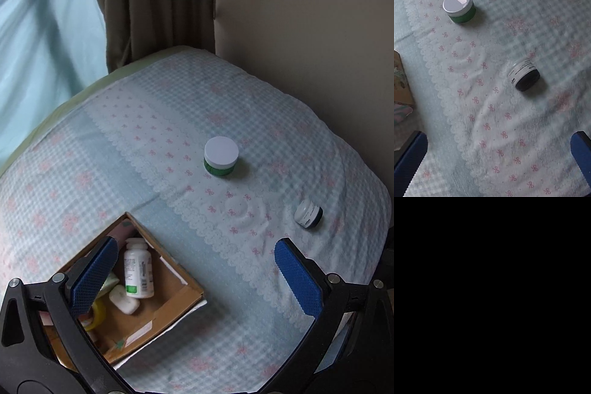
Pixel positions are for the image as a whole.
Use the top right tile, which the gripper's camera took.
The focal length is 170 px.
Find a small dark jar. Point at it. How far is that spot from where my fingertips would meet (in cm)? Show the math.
Where the fingertips would meet: pixel (499, 132), depth ~ 12.9 cm
Small dark jar: pixel (525, 74), depth ~ 30.1 cm
Forward = object depth - fingertip depth = 30.1 - 12.9 = 17.2 cm
Right of the fingertips ~ 4.8 cm
Down from the fingertips ~ -5.6 cm
Total distance = sqrt(forward**2 + right**2 + down**2) = sqrt(17.2**2 + 4.8**2 + (-5.6)**2) = 18.7 cm
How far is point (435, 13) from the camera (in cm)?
41.1
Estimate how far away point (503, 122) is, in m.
0.336
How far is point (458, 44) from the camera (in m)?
0.387
